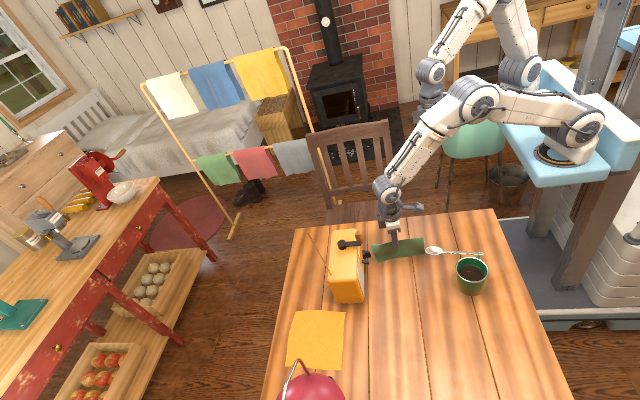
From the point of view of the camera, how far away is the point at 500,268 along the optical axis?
3.055 ft

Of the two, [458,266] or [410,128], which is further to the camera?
[410,128]

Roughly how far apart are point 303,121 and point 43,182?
8.041 feet

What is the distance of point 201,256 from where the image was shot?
2.223m

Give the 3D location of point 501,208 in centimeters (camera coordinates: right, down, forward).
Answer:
(113.2, 5.3, 192.5)

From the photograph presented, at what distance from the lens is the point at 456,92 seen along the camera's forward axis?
701 millimetres

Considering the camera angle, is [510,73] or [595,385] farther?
[595,385]

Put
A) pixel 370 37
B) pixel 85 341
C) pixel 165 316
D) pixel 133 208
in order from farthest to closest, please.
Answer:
pixel 370 37, pixel 85 341, pixel 165 316, pixel 133 208

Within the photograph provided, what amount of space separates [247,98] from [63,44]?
2.118 m

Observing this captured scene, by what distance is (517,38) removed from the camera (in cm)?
96.1

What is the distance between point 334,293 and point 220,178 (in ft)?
5.004

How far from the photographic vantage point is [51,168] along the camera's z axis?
2.490 meters

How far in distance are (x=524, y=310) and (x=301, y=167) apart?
4.886 feet

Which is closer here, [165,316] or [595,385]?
[595,385]

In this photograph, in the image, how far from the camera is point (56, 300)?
127.7 centimetres

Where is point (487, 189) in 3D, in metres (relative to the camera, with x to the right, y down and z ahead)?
(1.182, -0.074, 2.176)

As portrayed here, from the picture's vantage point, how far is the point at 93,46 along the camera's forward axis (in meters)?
3.272

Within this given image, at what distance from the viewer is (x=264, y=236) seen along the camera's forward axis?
2420 mm

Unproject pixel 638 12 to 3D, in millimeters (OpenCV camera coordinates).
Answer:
(2691, -1584, 2606)

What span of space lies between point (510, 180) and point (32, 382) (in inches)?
104.57

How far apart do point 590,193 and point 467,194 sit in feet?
3.844

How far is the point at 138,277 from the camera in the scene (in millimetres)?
2141

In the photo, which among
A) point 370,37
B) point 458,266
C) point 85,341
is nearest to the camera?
point 458,266
